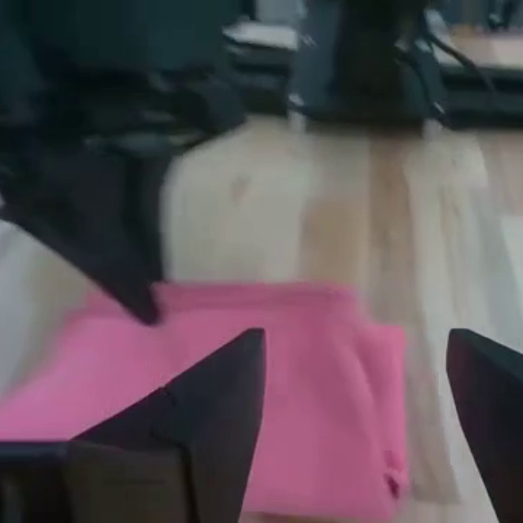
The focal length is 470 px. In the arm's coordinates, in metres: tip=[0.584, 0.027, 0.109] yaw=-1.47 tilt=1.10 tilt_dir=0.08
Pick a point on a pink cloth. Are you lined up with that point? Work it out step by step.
Pink cloth: at (329, 472)
Where the gripper would land if lowered vertically: (327, 488)
Gap right in the image: about 0.001 m
Gap up in the image: about 0.006 m
Image right, in the arm's axes = (cos(yaw), sin(yaw)) = (cos(-1.47), sin(-1.47)) = (0.101, -0.995)
Image up, in the arm's axes = (-sin(yaw), cos(yaw)) = (0.995, 0.101)
Move = gap right * image right + gap up * image up = 0.001 * (0.101, -0.995) + 0.006 * (0.995, 0.101) = (0.006, 0.000) m
New position = tip + move = (0.584, 0.027) + (0.006, 0.000) = (0.590, 0.027) m
Length of the move = sqrt(0.006^2 + 0.000^2) = 0.006 m
Lined up (within 0.02 m)? 0.006 < 0.02, so yes
